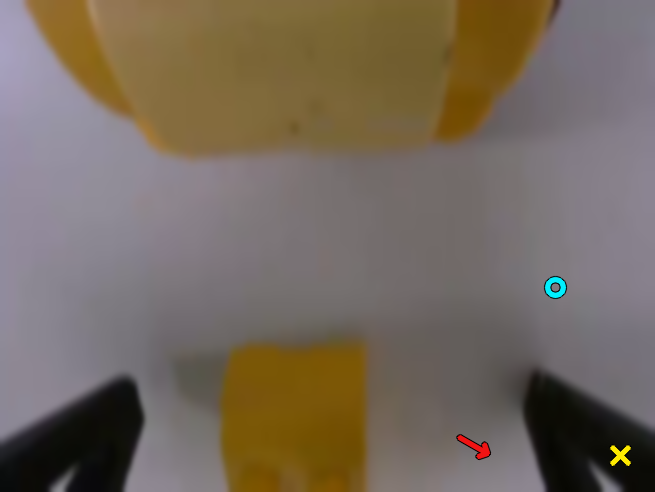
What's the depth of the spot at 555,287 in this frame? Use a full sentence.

Measured from the camera, the spot at 555,287 is 8.3 centimeters away.

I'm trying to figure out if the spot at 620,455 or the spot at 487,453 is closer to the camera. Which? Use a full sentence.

Out of the spot at 620,455 and the spot at 487,453, closest to the camera is the spot at 620,455.

